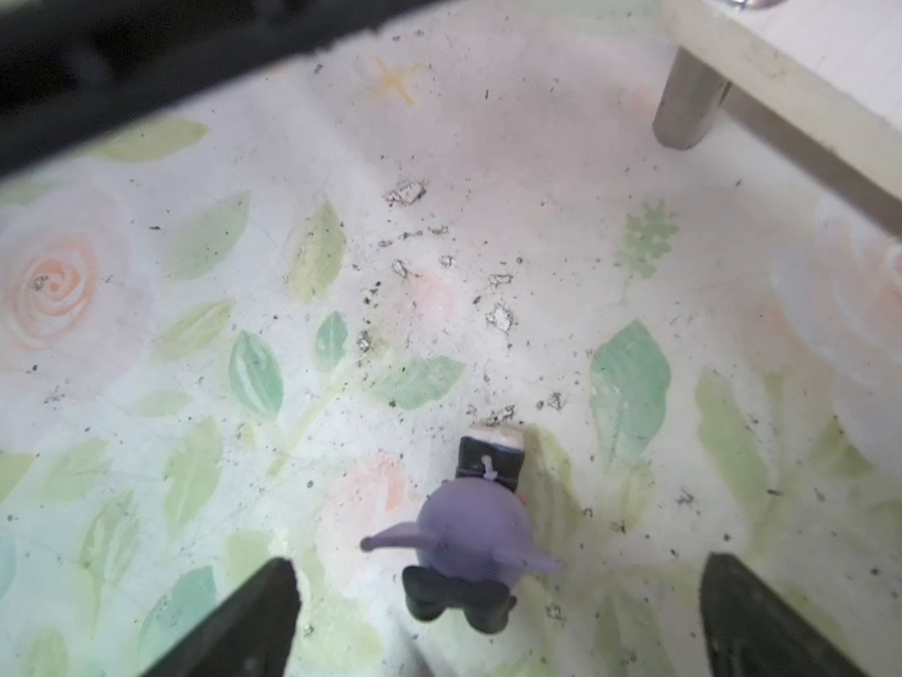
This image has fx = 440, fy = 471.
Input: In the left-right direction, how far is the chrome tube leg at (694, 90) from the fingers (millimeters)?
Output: That's 76mm right.
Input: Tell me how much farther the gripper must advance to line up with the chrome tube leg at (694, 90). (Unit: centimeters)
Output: Close to 12.6cm.
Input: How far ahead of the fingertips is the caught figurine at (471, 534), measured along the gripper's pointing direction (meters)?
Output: Approximately 0.026m.
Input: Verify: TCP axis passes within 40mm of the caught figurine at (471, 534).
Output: Yes
